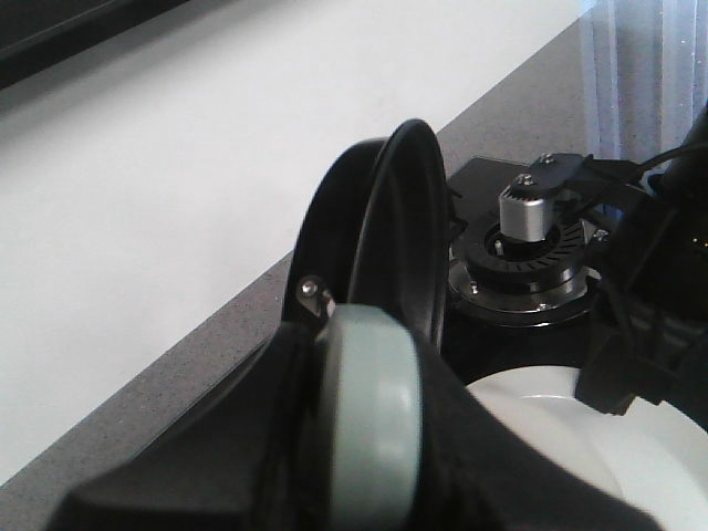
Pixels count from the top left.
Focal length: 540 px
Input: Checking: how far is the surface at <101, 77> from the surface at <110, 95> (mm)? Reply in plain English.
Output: The distance of the surface at <101, 77> from the surface at <110, 95> is about 16 mm.
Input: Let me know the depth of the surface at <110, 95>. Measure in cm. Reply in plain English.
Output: The z-distance from the camera to the surface at <110, 95> is 48.1 cm.
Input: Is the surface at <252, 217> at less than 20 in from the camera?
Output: No.
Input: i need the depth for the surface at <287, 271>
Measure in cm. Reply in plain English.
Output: The distance from the camera to the surface at <287, 271> is 65.3 cm.
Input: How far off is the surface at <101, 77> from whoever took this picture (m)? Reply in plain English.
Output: The estimated depth of the surface at <101, 77> from the camera is 0.472 m.
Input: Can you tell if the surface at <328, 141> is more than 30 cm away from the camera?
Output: Yes.
